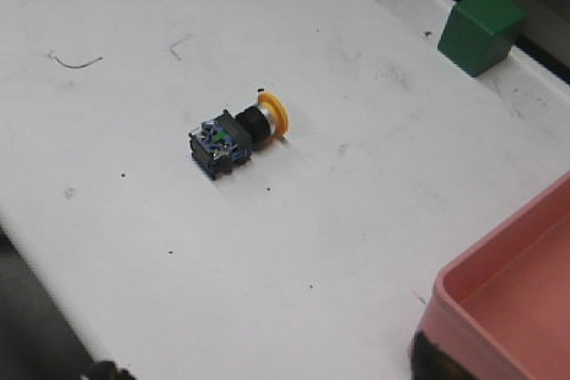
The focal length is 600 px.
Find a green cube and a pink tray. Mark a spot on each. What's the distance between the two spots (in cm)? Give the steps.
Green cube: pixel (484, 22), depth ≈ 52.7 cm
Pink tray: pixel (544, 310), depth ≈ 43.5 cm
Offset in the image plane ≈ 23.7 cm
Depth offset = 52.7 − 43.5 = 9.2 cm
Straight-line distance = √(offset in the image plane² + depth offset²) = √(23.7² + 9.2²) = 25.4 cm
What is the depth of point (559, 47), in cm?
55.4
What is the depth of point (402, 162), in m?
0.506
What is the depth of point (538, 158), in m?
0.516
